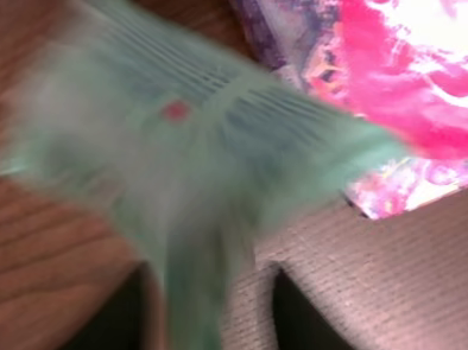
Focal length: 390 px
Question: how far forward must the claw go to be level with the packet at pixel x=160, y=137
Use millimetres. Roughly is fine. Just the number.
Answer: 83

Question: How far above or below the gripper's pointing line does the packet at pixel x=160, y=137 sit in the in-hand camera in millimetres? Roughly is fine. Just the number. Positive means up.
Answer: 1

